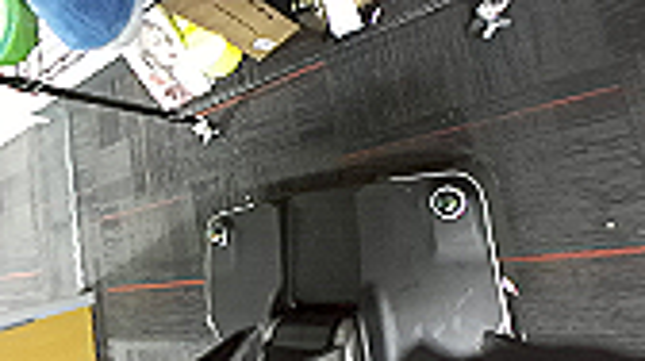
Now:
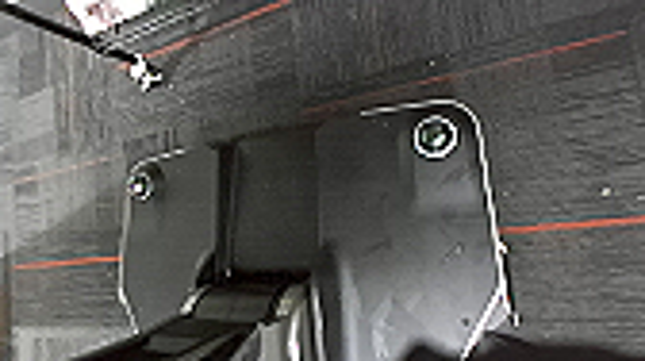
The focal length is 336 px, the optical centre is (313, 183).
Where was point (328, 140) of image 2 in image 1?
[365, 201]
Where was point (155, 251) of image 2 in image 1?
[233, 287]
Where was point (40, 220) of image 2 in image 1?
[124, 251]
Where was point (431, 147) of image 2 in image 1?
[445, 211]
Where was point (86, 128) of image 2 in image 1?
[158, 173]
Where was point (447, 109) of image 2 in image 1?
[456, 179]
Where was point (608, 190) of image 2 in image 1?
[612, 223]
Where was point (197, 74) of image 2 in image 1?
[248, 127]
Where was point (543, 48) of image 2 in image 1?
[547, 100]
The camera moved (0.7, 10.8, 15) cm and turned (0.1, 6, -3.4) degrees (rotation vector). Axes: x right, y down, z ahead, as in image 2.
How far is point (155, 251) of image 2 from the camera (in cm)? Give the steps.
In image 1: (233, 287)
Lens distortion: small
Without the rotation = (233, 287) rotated by (-0.1, -6, 3.4) degrees = (188, 285)
Disparity in y = 285 - 251 = 34 px
Pixels from centre = 285 - 183 = 102 px
Depth = (focal length * move down - pixels from centre * move ahead) / disparity = (336 * 10.8 - 102 * 15) / 34 = (3628.8 - 1530) / 34 = 2098.8 / 34 = 61.7 cm
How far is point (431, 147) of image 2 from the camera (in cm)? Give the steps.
In image 1: (445, 211)
Lens distortion: small
Without the rotation = (445, 211) rotated by (-0.1, -6, 3.4) degrees = (404, 217)
Disparity in y = 217 - 147 = 70 px
Pixels from centre = 217 - 183 = 34 px
Depth = (focal length * move down - pixels from centre * move ahead) / disparity = (336 * 10.8 - 34 * 15) / 70 = (3628.8 - 510) / 70 = 3118.8 / 70 = 44.6 cm
